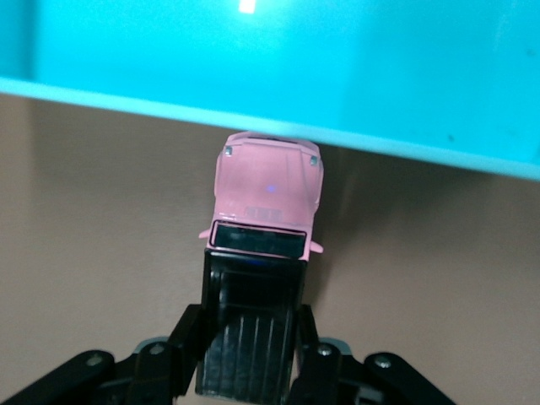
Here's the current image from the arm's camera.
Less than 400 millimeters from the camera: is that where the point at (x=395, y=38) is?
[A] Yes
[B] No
[A] Yes

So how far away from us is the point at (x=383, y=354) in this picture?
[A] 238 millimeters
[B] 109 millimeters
[B] 109 millimeters

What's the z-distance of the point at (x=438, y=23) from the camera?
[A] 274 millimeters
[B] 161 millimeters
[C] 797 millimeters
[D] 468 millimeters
[B] 161 millimeters

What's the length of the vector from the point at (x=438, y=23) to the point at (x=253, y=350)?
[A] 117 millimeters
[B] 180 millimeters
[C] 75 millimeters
[B] 180 millimeters

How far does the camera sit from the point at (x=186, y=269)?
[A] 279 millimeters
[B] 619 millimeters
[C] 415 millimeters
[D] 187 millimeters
[D] 187 millimeters

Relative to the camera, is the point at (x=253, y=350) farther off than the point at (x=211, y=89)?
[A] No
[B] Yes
[A] No

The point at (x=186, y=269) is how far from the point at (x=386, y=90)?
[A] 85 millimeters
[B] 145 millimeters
[B] 145 millimeters

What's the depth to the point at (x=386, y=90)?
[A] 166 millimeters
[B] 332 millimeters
[A] 166 millimeters

